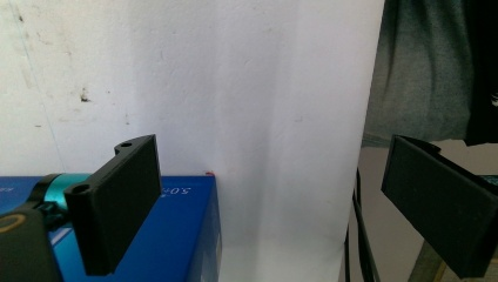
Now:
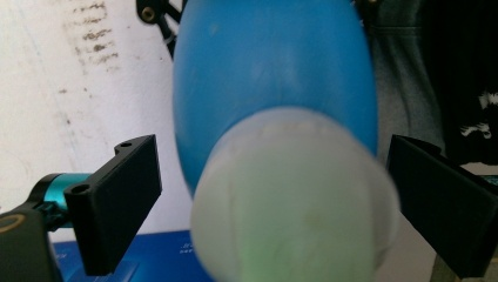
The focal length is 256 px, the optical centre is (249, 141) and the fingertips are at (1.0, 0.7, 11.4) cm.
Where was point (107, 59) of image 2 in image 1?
out of view
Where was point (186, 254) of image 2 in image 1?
[172, 196]
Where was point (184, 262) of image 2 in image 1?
[170, 207]
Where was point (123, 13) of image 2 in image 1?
out of view
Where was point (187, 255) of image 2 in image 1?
[174, 198]
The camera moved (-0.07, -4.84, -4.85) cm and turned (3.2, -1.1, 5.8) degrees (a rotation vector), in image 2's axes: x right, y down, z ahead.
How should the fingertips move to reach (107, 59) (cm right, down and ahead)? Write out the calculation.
Match in image 1: out of view, so can't triangulate
Depth ≈ 24.7 cm
Right of the camera = (x − centre x) × depth / focal length = (107 − 249) × 24.7 / 256 = -13.7 cm
Down from the camera = (y − centre y) × depth / focal length = (59 − 141) × 24.7 / 256 = -7.9 cm
From the fingertips = (right, down, depth) − fingertips = (-13.7, -7.9, 24.7) − (1.0, 0.7, 11.4) = (-14.7, -8.6, 13.3) cm
Would closing now pinch that exact spot? no
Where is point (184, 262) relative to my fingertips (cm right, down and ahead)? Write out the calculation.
Match in image 1: (170, 207)
Lens distortion: small
With the camera's turn undone = (170, 207) rotated by (-3.2, 1.1, -5.8) degrees = (182, 230)
Shift in y = 230 − 262 = -32 px
Pixels from centre = 230 − 141 = 89 px
Depth = (focal length × move down − pixels from centre × move ahead) / shift = (256 × (-4.84) − 89 × (-4.85)) / (-32) = (-1239.04 − (-431.65)) / (-32) = -807.39 / (-32) = 25.2 cm
Right of the camera ≈ -6.4 cm
Down from the camera ≈ 12.1 cm
From the fingertips = (right, down, depth) − fingertips = (-6.4, 12.1, 25.2) − (1.0, 0.7, 11.4) = (-7.4, 11.4, 13.8) cm
Would closing now pinch that exact spot? no
